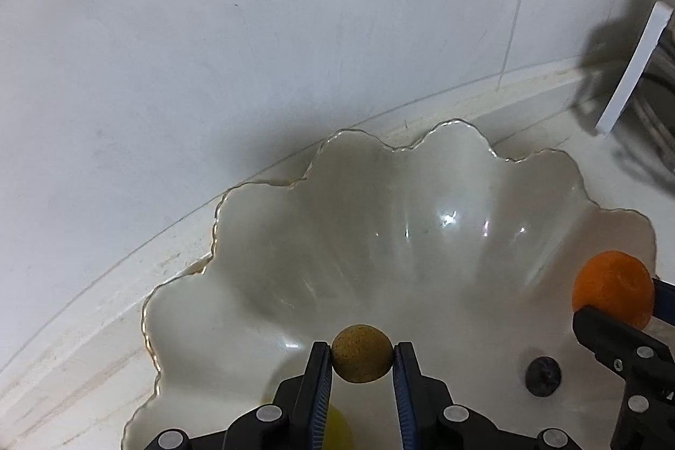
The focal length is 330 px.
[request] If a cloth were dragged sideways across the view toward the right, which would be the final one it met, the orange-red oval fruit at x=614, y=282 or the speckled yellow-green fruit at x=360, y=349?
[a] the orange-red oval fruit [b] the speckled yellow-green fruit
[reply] [a] the orange-red oval fruit
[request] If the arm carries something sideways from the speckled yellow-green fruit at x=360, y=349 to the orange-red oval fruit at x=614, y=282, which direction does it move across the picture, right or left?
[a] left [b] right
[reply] [b] right
